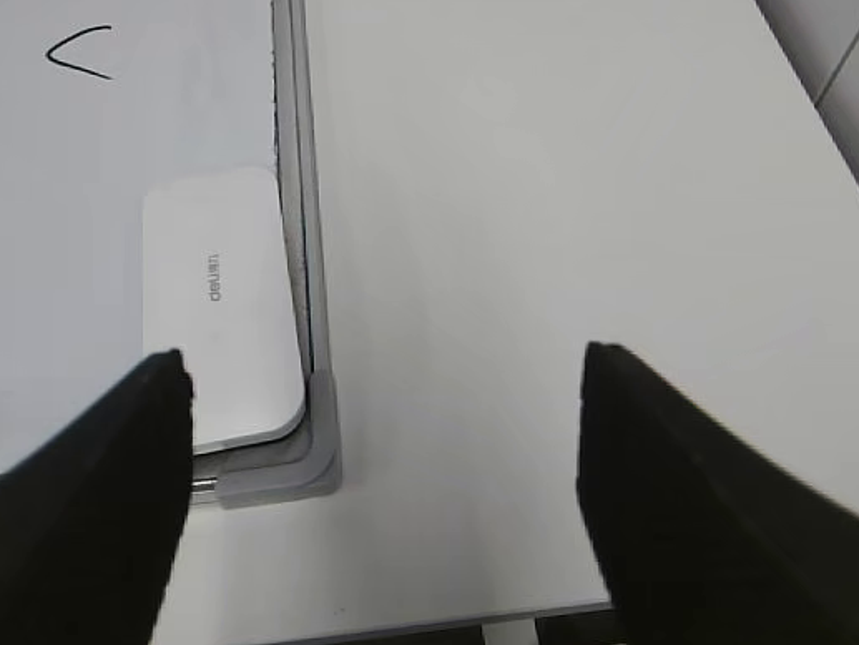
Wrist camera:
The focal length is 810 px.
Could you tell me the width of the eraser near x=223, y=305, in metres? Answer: 0.062
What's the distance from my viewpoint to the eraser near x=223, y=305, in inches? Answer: 13.7
